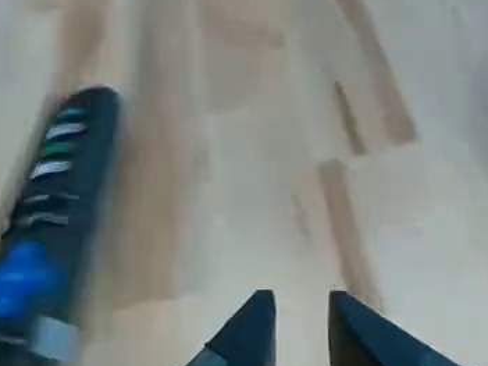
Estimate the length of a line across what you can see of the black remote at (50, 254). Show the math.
Physical size ≈ 3.3 cm
Edge pixels: (2, 237), (85, 267)
Size in the image = sqrt((85 - 2)^2 + (267 - 237)^2) = 88 px
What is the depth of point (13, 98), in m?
0.246
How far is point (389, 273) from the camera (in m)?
0.155
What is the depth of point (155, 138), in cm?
21.0
